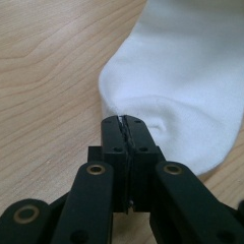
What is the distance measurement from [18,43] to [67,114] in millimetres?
70

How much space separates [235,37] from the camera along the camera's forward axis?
0.150 m

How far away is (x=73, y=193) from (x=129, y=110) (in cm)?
5.6

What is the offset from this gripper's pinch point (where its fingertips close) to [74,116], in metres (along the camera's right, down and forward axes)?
(-0.023, -0.011, 0.007)

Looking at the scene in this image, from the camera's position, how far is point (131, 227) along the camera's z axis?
96 mm

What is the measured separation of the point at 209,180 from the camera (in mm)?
104

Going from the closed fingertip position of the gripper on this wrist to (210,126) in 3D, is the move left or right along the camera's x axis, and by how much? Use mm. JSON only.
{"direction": "right", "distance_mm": 44}

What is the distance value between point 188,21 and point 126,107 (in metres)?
0.082

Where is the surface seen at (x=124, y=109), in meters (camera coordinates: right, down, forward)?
(0.001, -0.006, 0.107)

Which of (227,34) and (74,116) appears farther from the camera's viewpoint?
(227,34)

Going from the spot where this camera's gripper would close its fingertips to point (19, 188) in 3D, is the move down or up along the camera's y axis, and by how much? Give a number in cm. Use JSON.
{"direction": "down", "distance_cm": 2.3}

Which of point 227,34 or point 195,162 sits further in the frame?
point 227,34

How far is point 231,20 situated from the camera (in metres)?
0.149

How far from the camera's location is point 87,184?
6.4 centimetres

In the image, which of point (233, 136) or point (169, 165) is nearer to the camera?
point (169, 165)

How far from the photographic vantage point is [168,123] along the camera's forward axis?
0.344 ft

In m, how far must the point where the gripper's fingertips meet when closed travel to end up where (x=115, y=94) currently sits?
0.022

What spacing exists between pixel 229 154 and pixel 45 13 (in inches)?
6.26

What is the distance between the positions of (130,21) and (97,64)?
53mm

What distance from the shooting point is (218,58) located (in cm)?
15.0

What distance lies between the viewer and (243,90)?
0.131 meters

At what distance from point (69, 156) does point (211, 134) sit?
2.67 inches

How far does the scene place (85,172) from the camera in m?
0.069

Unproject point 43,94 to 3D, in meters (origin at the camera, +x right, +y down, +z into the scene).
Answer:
(-0.047, -0.016, 0.126)

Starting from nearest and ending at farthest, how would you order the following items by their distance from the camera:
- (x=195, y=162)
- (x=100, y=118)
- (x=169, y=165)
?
(x=169, y=165) < (x=195, y=162) < (x=100, y=118)

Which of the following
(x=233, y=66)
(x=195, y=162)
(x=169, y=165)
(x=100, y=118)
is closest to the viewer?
(x=169, y=165)

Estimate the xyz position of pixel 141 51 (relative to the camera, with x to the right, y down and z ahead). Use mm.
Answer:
(12, -46, 146)
